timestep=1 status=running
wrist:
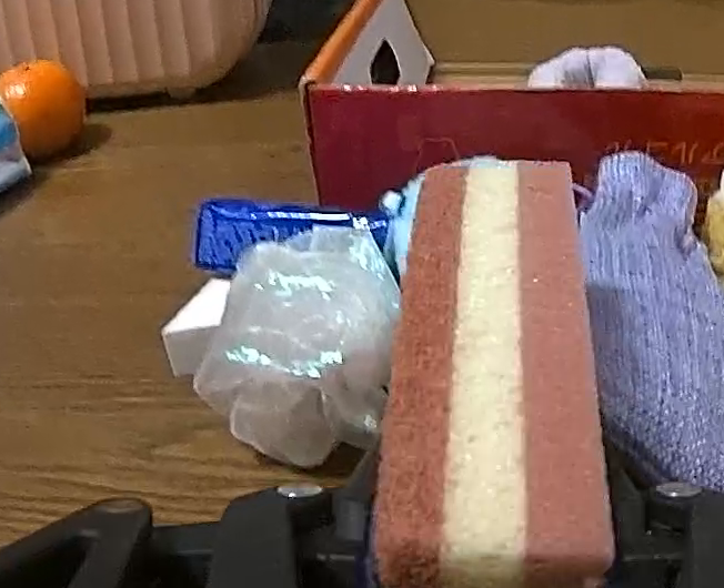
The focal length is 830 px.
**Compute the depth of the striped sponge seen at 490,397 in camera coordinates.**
119 mm.

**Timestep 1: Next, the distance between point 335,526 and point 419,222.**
67 mm.

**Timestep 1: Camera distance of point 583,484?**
105 mm.

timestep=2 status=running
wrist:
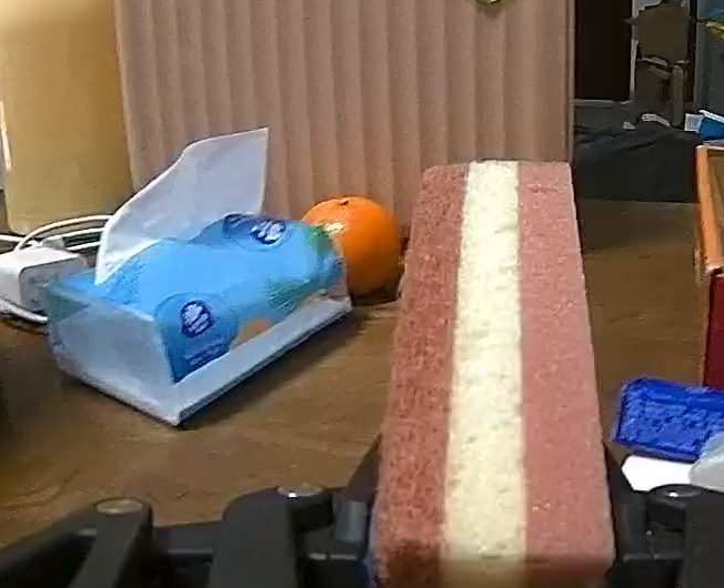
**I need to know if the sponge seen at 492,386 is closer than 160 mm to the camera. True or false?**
True.

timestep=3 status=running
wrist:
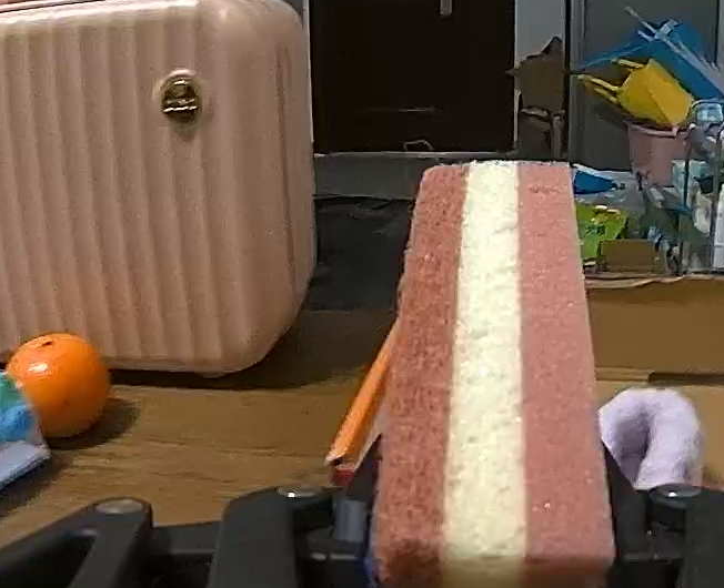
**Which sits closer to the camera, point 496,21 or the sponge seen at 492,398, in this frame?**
The sponge seen at 492,398.

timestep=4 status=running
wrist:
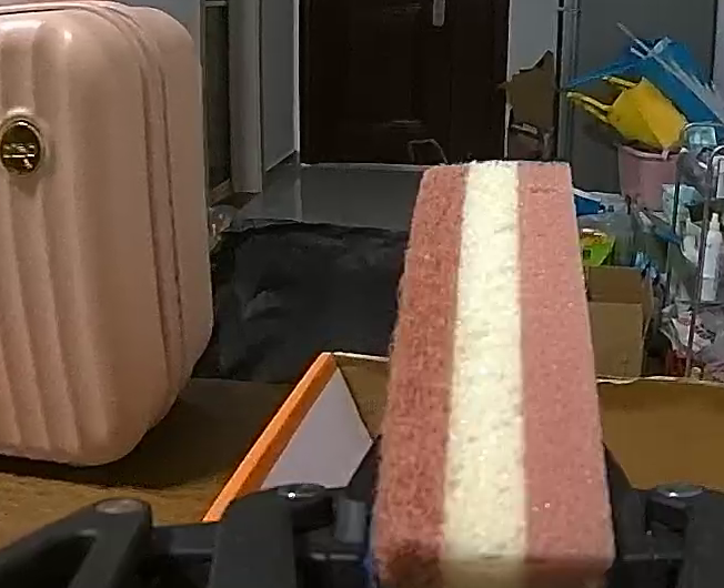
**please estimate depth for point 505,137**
4638 mm.

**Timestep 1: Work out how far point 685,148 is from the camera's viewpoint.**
303 mm.

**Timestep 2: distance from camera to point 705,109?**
2906 mm.

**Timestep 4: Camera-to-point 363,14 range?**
4558 mm.

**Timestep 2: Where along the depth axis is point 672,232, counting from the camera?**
564 mm.

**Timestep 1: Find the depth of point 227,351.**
228 mm.

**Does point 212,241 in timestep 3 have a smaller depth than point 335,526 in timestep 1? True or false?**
False.

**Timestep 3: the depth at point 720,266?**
1988 mm.

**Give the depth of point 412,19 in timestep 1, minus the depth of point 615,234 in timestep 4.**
-2061 mm.

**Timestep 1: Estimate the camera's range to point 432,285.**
141 mm.

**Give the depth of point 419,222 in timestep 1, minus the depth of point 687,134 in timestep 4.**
-1945 mm.

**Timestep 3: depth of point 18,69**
457 mm.

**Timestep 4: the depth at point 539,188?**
159 mm.

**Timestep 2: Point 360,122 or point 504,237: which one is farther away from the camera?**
Point 360,122.

